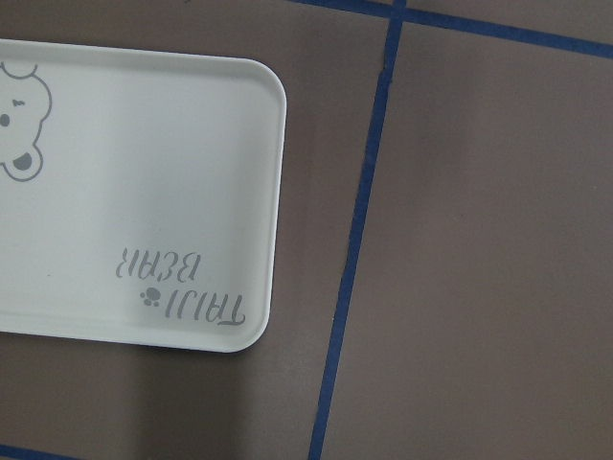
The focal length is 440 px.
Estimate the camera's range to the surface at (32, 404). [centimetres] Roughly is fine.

about 36 centimetres

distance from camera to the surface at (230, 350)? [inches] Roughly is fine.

about 14 inches

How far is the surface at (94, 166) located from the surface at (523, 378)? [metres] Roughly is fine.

about 0.38 metres

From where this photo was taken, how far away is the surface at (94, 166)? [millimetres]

about 346 millimetres

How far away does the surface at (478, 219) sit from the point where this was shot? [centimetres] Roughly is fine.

about 35 centimetres

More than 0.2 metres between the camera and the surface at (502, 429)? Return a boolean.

true

